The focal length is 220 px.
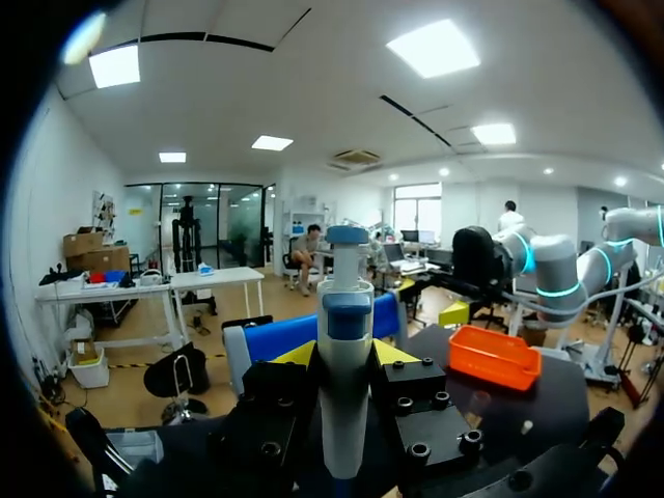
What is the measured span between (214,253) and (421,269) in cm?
499.1

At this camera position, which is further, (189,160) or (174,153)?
(189,160)

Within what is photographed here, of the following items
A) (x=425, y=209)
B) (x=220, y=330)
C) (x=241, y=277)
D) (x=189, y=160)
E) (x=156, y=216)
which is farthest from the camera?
(x=425, y=209)

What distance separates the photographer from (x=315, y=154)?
155.66 inches

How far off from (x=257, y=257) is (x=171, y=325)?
4.747m

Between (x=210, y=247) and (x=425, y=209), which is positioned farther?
(x=425, y=209)

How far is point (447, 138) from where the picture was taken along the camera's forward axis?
2756mm

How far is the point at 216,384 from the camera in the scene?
50.44 inches

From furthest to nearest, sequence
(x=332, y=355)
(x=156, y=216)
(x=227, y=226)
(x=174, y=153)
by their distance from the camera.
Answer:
(x=227, y=226) → (x=156, y=216) → (x=174, y=153) → (x=332, y=355)

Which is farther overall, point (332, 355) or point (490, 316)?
point (490, 316)

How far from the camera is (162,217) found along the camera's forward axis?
3.946 meters

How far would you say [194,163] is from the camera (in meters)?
3.736

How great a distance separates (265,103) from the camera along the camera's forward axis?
200.5 centimetres

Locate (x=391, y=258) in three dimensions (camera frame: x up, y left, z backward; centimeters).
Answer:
(1.1, -53.0, -235.6)

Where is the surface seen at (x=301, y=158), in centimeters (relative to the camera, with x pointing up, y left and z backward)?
(212.0, 86.1, -419.5)

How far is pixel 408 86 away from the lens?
1.646m

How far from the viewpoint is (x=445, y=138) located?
109.38 inches

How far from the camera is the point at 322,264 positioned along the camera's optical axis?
12.565ft

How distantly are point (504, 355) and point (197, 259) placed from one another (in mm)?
3265

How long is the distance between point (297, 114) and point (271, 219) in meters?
3.817

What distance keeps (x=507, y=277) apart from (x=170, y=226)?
5.950m

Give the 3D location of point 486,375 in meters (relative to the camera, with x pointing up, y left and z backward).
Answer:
(-0.314, -0.391, -0.447)

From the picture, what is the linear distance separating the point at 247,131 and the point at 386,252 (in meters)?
2.724
